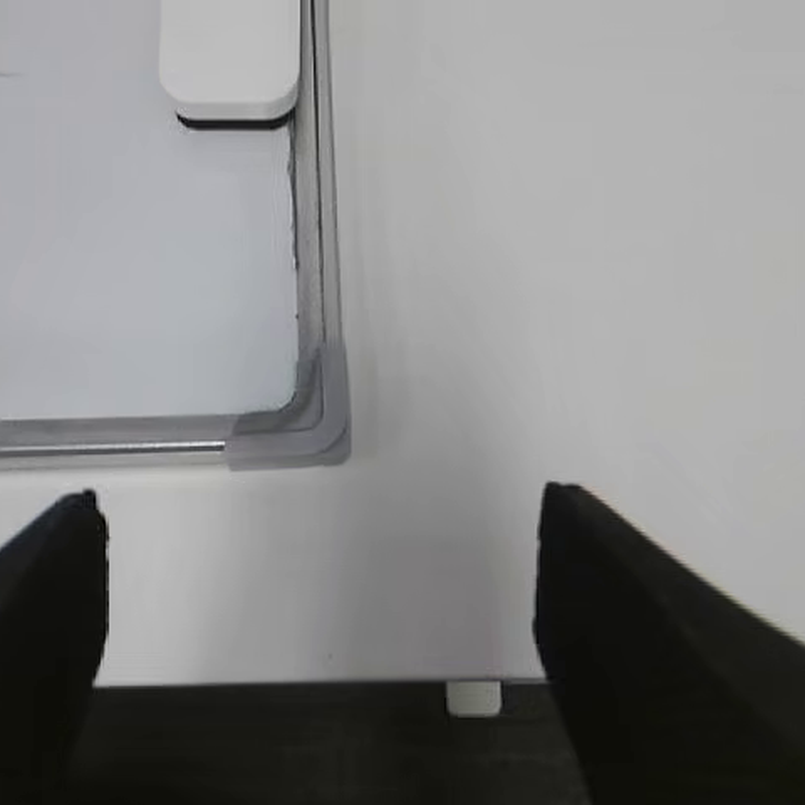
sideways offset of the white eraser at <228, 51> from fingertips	Left by 1.3in.
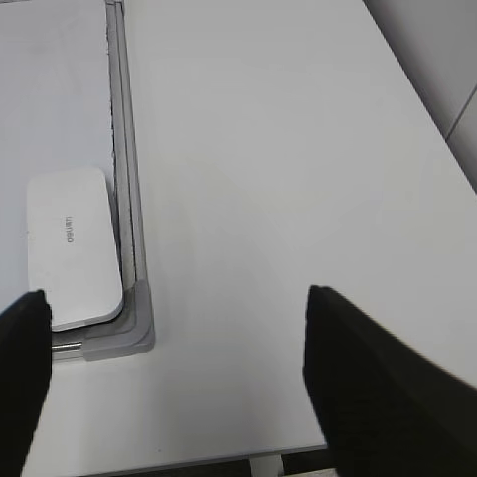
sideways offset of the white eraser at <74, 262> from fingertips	Left by 2.4in.
